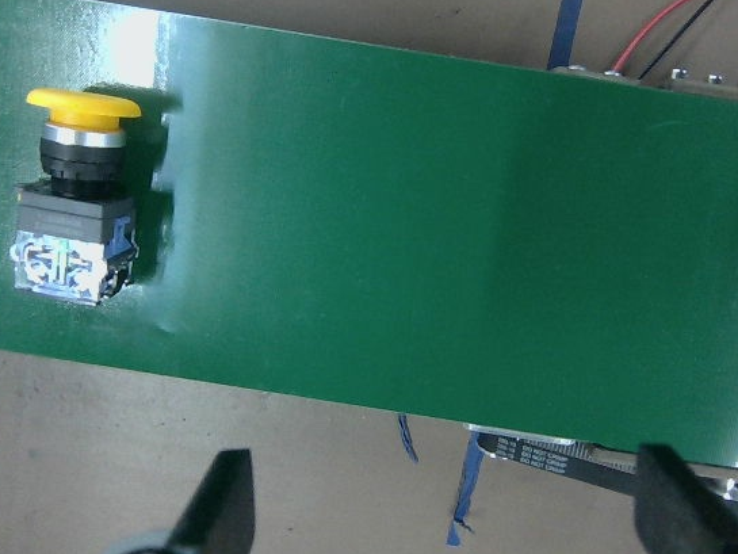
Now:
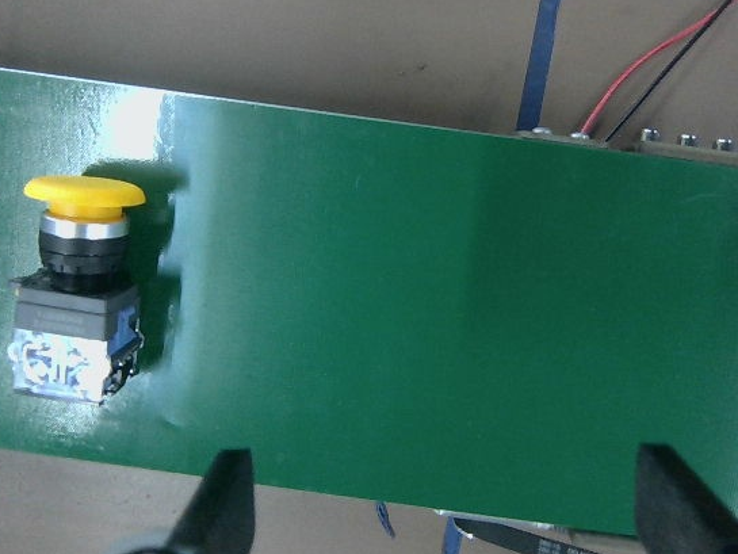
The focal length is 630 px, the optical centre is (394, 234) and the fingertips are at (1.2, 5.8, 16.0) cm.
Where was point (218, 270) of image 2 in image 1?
[209, 185]
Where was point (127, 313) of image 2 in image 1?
[123, 221]
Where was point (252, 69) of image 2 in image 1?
[279, 5]
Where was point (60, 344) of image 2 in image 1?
[60, 246]
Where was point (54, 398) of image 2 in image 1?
[54, 298]
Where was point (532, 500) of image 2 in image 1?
[549, 414]
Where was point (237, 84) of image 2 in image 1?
[265, 18]
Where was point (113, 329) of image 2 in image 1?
[109, 234]
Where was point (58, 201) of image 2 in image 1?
[59, 107]
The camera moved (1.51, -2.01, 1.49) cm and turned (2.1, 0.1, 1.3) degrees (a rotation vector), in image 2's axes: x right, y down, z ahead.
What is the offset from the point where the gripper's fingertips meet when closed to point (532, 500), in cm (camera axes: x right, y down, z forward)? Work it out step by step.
Same point in image 1: (549, 414)
Lens distortion: small
With the camera's turn undone = (549, 414) rotated by (-2.1, -0.1, -1.3) degrees = (554, 436)
Parallax in y = 436 - 500 = -64 px
Pixels from centre = 436 - 234 = 202 px
Depth = (focal length × move down - pixels from centre × move ahead) / parallax = (630 × (-2.01) - 202 × 1.49) / (-64) = (-1266.3 - 300.98) / (-64) = -1567.28 / (-64) = 24.5 cm
Right of the camera = (x - centre x) × depth / focal length = (532 - 394) × 24.5 / 630 = 5.4 cm
Down from the camera = (y - centre y) × depth / focal length = (500 - 234) × 24.5 / 630 = 10.3 cm
Offset = (right, down, depth) - fingertips = (5.4, 10.3, 24.5) - (1.2, 5.8, 16.0) = (4.2, 4.5, 8.5) cm
If I closed now, would that point be between the fingertips? no
